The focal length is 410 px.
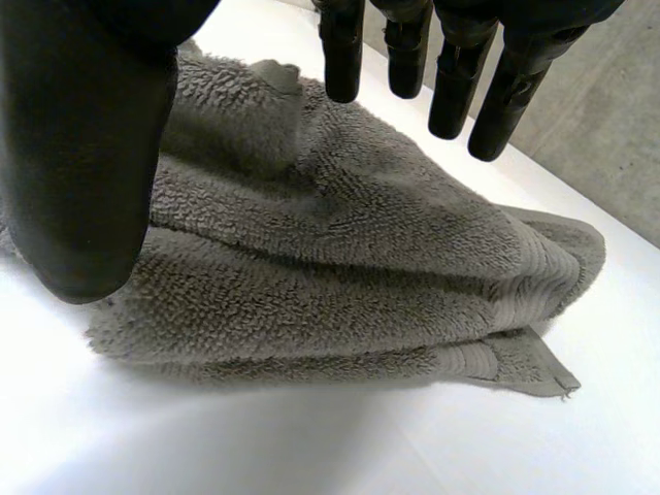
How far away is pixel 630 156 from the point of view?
0.54 metres

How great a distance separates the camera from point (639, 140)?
52.6cm

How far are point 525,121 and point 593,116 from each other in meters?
0.09

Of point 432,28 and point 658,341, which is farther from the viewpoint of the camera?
point 432,28

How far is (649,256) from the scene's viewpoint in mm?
489

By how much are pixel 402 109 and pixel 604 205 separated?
1.032ft

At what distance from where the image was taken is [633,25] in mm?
513

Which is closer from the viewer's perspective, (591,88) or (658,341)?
(658,341)

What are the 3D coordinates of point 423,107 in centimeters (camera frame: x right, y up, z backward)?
(14.4, 20.3, -60.3)

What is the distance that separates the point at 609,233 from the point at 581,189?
0.11 meters

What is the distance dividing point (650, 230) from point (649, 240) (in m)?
0.01

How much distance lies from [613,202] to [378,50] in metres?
0.50

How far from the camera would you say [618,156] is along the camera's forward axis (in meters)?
0.55

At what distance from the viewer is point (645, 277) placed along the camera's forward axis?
1.423 feet

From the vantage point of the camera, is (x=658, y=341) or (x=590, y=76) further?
(x=590, y=76)

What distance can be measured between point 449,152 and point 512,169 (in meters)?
0.11

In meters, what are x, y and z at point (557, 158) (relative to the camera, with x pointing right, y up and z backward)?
(0.344, 0.128, -0.600)

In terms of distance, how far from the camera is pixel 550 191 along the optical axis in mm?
534

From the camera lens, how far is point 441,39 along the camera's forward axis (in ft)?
2.28

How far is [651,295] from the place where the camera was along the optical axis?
0.41 meters

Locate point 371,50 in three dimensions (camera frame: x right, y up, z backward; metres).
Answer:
(0.088, 0.377, -0.786)
